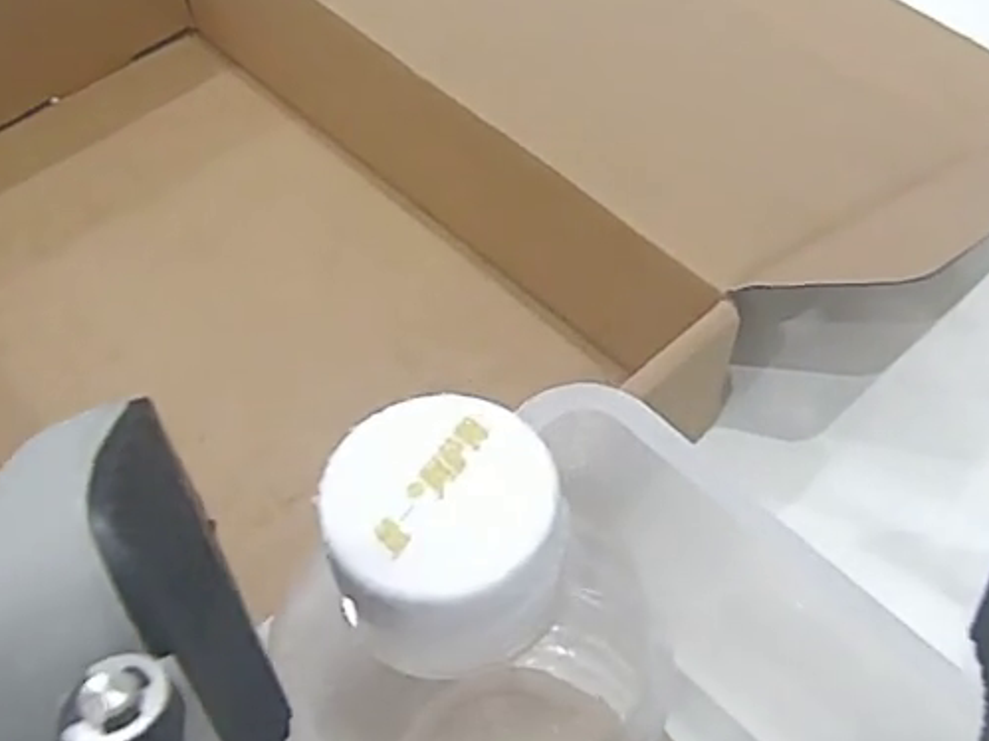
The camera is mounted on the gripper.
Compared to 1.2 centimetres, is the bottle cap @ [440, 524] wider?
yes
